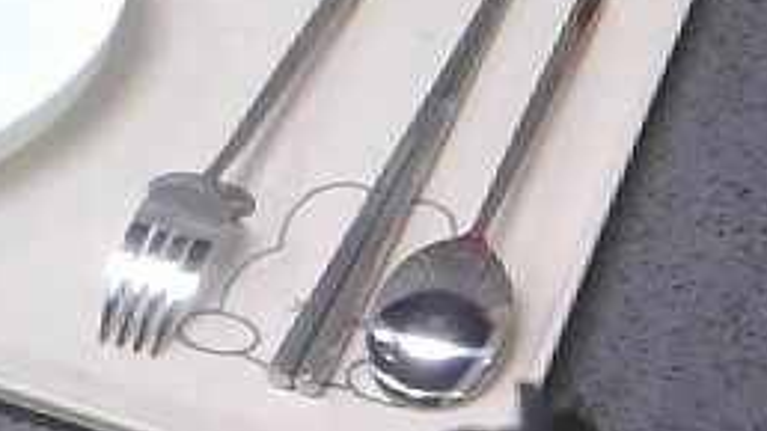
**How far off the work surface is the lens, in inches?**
11.9

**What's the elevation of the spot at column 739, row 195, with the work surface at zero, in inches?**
0.0

